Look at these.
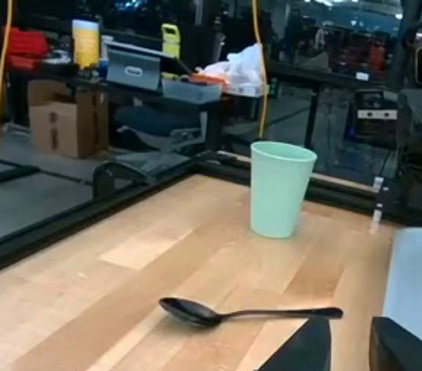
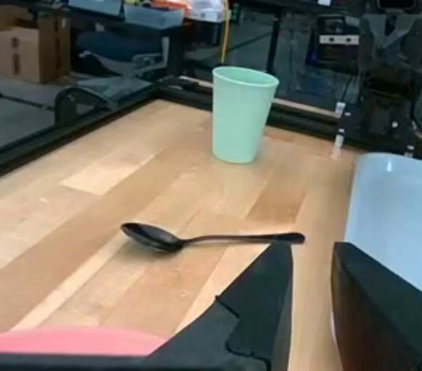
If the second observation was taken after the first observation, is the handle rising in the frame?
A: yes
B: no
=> A
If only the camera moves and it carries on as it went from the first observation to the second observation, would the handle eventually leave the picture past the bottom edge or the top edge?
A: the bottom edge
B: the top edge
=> B
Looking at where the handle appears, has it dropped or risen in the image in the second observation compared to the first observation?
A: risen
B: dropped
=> A
